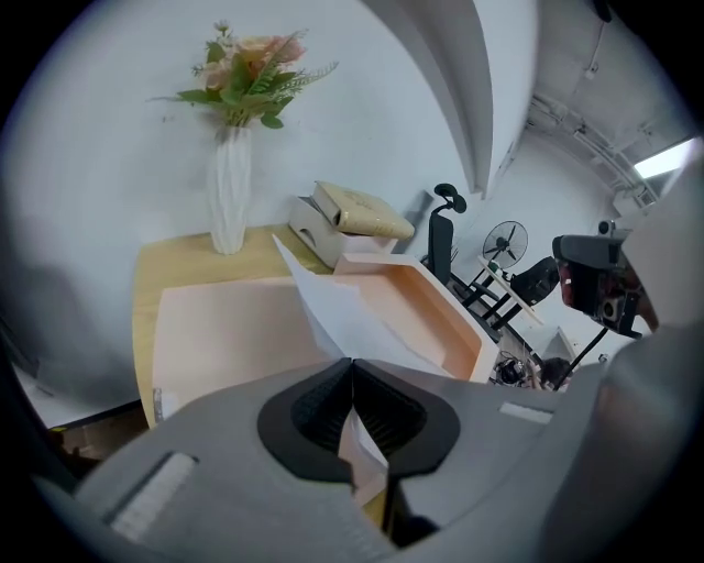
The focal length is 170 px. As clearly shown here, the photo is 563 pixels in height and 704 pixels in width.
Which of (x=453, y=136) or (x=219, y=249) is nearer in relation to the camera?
(x=219, y=249)

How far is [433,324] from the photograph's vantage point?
1.141 ft

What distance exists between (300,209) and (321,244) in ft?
0.368

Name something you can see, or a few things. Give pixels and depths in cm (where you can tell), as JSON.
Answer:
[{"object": "tray", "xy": [219, 329], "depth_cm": 17.4}, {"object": "sheet", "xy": [353, 312]}]

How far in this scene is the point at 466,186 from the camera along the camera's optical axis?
4.677 feet

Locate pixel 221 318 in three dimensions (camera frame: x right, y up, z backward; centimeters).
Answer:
(-17.6, -5.3, -18.4)

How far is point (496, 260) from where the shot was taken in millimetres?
2065

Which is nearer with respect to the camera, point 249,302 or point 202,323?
point 202,323

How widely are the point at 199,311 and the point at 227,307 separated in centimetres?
3.9

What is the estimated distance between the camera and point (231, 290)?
0.218 m

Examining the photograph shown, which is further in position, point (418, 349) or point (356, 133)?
point (356, 133)

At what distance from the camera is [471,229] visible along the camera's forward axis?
2.346m

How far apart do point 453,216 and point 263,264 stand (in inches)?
83.21

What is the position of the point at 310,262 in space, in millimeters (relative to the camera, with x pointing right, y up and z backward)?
(-90, 35, -343)

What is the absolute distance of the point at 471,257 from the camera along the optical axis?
2.433 metres

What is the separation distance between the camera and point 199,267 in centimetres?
21.9

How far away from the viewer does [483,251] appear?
81.71 inches

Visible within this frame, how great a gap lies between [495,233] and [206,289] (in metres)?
2.957
